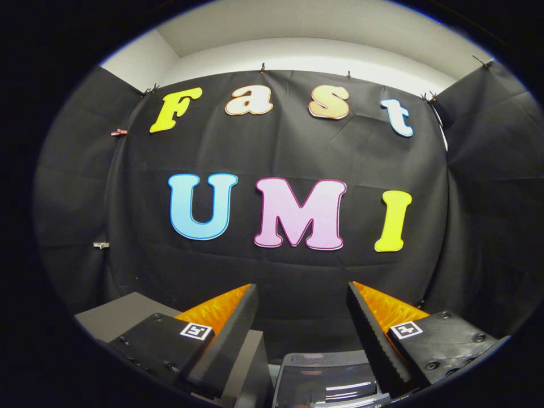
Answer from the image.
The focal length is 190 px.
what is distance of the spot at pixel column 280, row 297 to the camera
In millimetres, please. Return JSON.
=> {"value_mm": 625}
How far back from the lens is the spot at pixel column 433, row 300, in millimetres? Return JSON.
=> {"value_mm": 499}
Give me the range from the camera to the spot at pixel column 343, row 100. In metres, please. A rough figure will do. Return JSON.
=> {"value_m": 0.67}
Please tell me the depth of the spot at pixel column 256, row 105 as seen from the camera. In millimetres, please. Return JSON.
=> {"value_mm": 725}
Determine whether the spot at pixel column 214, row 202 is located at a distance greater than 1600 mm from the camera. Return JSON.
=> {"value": false}
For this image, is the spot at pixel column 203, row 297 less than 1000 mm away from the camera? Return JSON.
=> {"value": true}
